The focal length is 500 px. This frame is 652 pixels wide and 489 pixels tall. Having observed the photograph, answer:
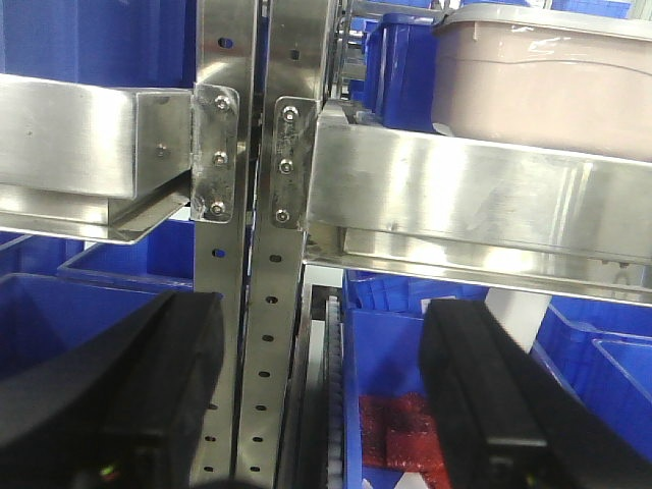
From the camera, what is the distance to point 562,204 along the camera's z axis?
0.342 metres

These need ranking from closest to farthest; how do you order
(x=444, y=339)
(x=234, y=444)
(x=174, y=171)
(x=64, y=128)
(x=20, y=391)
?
1. (x=20, y=391)
2. (x=444, y=339)
3. (x=64, y=128)
4. (x=174, y=171)
5. (x=234, y=444)

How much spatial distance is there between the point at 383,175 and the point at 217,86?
162 millimetres

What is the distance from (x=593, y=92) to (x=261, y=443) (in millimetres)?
501

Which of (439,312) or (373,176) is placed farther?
(373,176)

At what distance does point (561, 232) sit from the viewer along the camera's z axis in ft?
1.132

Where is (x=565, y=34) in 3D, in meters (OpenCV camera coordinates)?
(0.231, -0.171, 0.465)

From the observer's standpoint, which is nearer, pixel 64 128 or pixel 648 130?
pixel 64 128

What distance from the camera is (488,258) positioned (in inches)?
13.55

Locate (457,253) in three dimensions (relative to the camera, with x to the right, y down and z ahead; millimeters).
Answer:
(100, 22, 350)

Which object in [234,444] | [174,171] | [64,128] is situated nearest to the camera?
[64,128]

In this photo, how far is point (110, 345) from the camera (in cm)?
9.0

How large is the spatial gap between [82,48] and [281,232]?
227 millimetres

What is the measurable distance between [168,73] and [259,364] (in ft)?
1.226

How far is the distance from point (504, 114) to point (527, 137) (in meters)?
0.073

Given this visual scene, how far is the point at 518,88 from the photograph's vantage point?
48.9 cm

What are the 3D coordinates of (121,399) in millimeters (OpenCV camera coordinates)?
(-30, 28, 80)

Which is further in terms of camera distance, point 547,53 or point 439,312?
point 547,53

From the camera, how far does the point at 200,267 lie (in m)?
0.456

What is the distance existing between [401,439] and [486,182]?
2.140ft

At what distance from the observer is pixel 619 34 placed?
463 mm

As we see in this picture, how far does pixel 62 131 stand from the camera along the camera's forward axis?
0.997 ft

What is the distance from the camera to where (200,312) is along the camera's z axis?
108 millimetres
